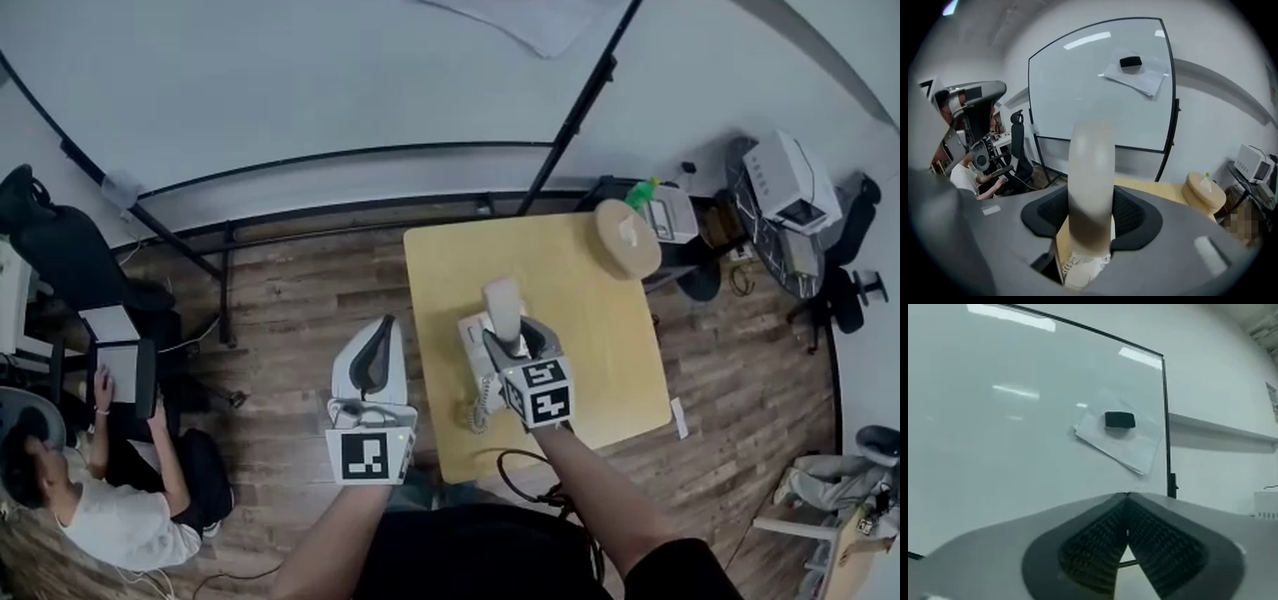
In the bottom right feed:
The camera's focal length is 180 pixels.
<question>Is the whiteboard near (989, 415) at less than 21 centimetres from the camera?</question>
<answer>no</answer>
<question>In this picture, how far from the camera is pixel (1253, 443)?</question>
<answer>Roughly 147.8 centimetres from the viewpoint.</answer>
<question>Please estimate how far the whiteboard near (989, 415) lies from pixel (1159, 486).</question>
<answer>I get 64.0 centimetres.</answer>
